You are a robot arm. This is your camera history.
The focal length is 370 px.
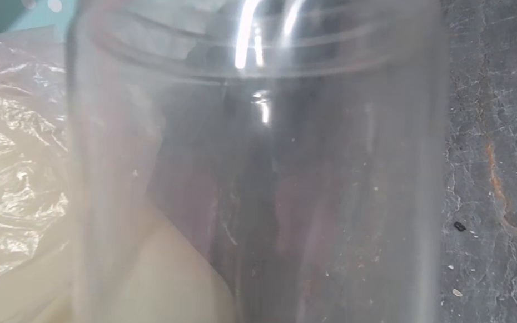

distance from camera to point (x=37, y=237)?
roughly 5.7 inches
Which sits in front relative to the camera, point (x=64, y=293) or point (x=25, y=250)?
point (x=25, y=250)
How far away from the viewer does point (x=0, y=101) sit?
roughly 6.3 inches
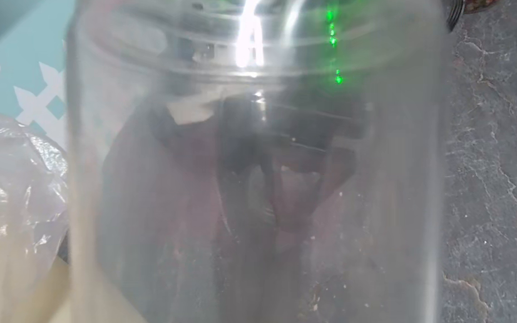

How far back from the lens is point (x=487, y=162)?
roughly 13.7 inches
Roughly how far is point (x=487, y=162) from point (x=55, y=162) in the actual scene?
roughly 13.9 inches
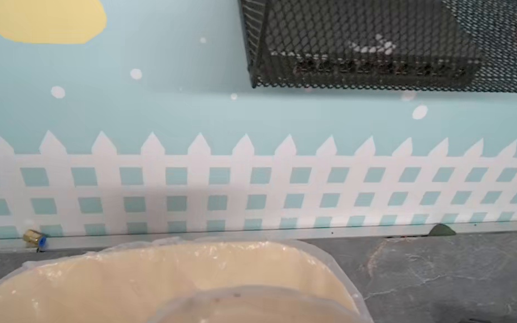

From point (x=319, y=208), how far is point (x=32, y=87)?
roughly 16.8 inches
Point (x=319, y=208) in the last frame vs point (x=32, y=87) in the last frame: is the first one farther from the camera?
yes
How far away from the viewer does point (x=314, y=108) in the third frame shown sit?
roughly 19.4 inches
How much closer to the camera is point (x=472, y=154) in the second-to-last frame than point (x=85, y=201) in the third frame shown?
6.1 inches
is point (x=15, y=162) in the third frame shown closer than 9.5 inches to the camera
no
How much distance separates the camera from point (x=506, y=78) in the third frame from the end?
roughly 14.4 inches
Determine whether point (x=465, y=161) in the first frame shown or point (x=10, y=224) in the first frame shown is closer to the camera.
point (x=10, y=224) in the first frame shown
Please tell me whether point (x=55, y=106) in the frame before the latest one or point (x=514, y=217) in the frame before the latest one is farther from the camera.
point (x=55, y=106) in the frame before the latest one
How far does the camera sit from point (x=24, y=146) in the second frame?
roughly 7.9 inches
